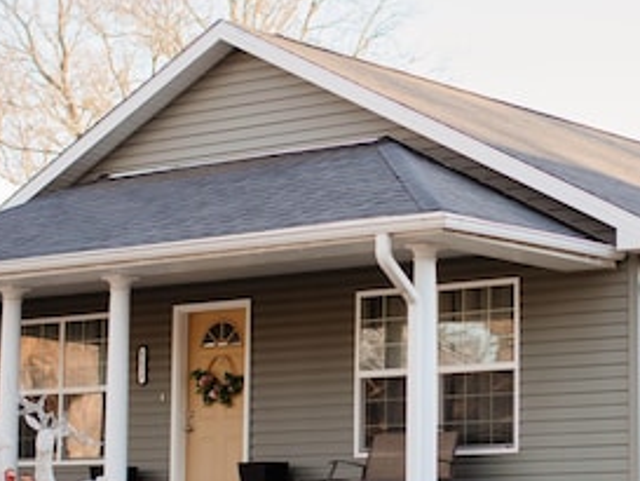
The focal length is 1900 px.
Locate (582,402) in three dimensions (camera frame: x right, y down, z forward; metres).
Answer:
(2.12, 1.31, 15.25)

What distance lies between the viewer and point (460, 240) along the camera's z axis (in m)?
14.2

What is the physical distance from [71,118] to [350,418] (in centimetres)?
1893

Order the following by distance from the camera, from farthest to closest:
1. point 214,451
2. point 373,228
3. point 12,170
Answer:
point 12,170 > point 214,451 > point 373,228

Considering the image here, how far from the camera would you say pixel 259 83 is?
18.2 m

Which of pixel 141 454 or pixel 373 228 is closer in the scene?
pixel 373 228

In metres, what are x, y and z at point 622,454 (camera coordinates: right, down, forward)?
(2.41, 1.70, 14.99)

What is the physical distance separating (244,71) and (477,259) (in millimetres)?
3558

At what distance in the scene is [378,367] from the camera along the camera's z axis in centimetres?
1662

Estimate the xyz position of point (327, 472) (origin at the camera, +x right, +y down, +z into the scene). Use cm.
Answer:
(6, 204, 1668)

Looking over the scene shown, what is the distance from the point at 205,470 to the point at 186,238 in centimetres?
326

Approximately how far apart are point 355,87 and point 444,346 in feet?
8.31

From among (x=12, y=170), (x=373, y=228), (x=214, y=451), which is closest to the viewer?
(x=373, y=228)

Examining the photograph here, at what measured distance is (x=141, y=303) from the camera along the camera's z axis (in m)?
18.5

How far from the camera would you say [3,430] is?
16.2 meters

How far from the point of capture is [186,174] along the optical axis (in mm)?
18366

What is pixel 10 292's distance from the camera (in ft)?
56.4

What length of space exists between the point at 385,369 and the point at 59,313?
4.10 m

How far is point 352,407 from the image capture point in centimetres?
1670

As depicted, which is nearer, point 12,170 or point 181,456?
point 181,456

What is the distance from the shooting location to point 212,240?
15025 millimetres

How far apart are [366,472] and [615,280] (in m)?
2.68

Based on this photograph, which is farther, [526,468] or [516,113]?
[516,113]
